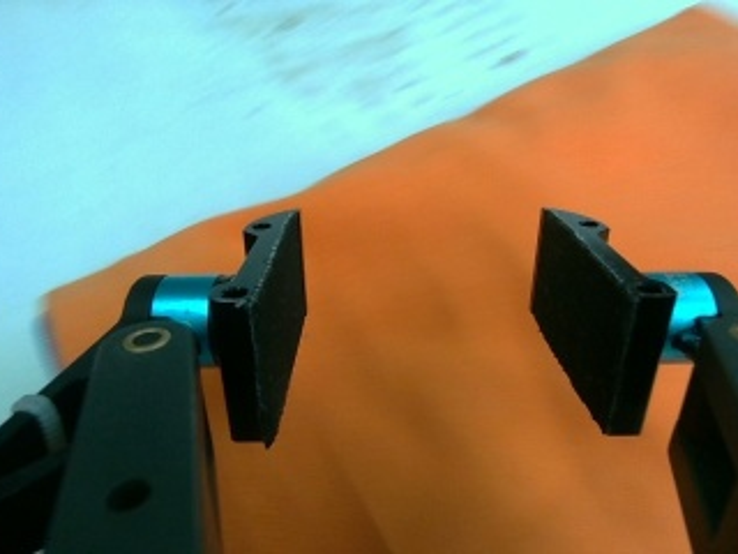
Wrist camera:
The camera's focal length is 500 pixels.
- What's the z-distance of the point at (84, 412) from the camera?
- 61 millimeters
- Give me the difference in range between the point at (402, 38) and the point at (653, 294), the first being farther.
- 155 millimeters
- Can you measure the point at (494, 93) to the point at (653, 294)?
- 161 millimeters
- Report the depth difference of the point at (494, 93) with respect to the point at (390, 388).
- 68 millimeters
